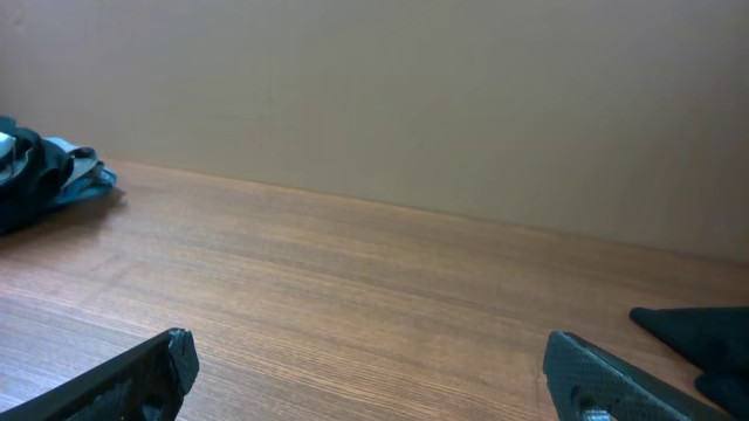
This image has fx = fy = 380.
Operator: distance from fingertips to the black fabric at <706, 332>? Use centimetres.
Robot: About 43.1cm from the black fabric at <706, 332>.
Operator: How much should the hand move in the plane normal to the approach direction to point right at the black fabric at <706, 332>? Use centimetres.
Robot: Go 32.4cm to the right and 18.9cm down.
